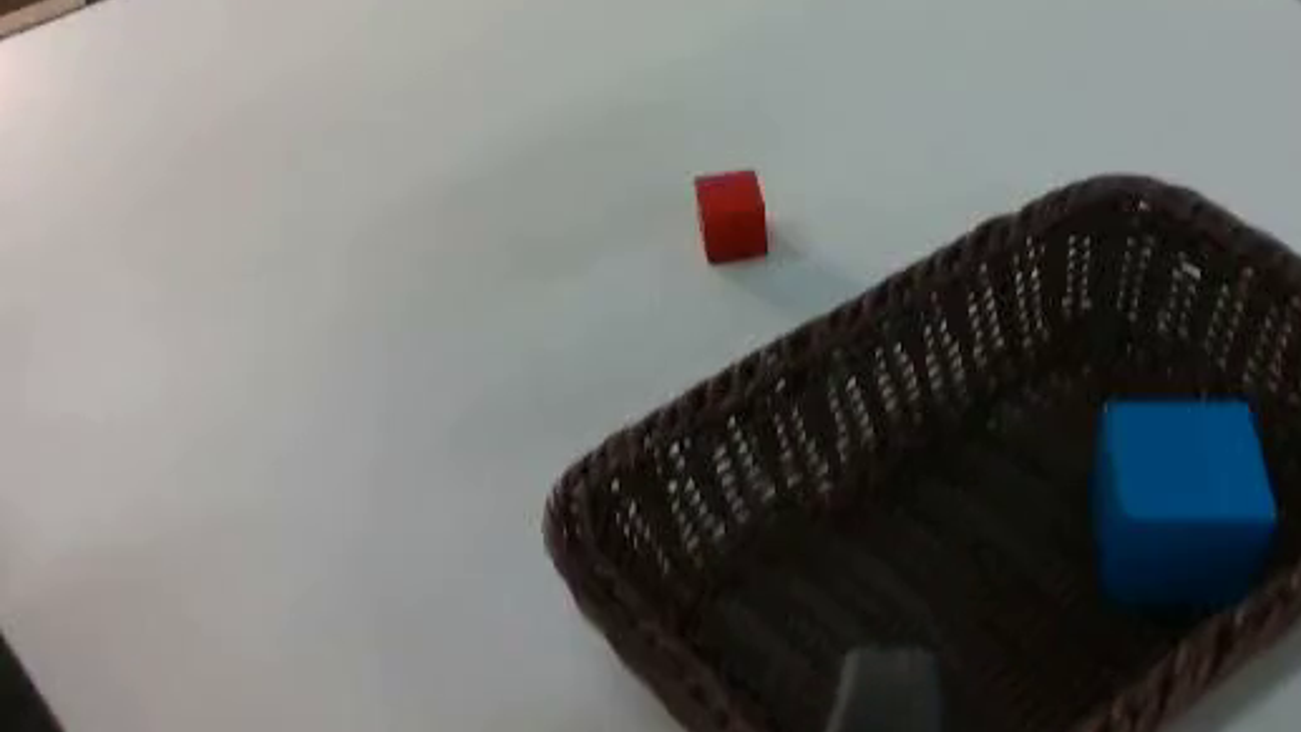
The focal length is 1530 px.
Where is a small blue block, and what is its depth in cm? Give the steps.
Pixel: (1183, 504)
Opposite edges: (1183, 403), (1183, 607)
Size in the image = 607 - 403 = 204 px
True size ≈ 6.9 cm
Distance from the camera = focal length * true size / size in the image = 1530 * 6.9 / 204 = 51.8 cm
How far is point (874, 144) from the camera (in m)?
0.77
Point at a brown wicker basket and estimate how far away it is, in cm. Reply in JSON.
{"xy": [869, 481], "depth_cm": 57.6}
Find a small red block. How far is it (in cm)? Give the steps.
Pixel: (731, 197)
Opposite edges: (726, 175), (738, 259)
Size in the image = sqrt((738 - 726)^2 + (259 - 175)^2) = 85 px
True size ≈ 3.9 cm
Distance from the camera = focal length * true size / size in the image = 1530 * 3.9 / 85 = 70.2 cm
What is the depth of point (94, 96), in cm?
82.2
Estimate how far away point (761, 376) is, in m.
0.54
